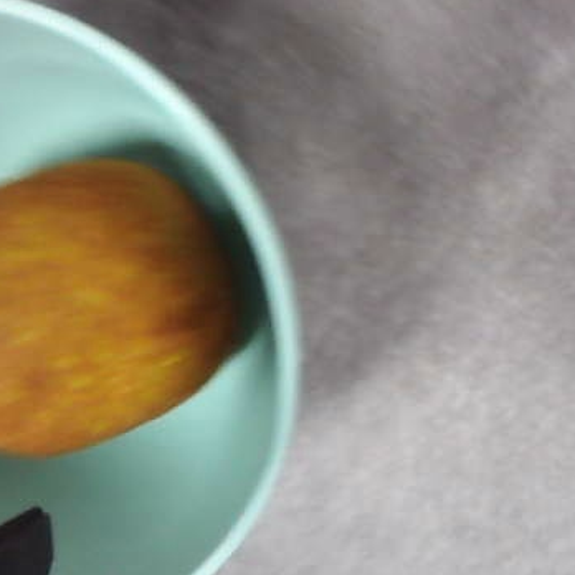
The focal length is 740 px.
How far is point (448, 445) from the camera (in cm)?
18.1
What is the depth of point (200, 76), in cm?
16.4
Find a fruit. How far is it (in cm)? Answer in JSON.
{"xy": [63, 303], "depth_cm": 13.4}
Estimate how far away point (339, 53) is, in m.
0.159
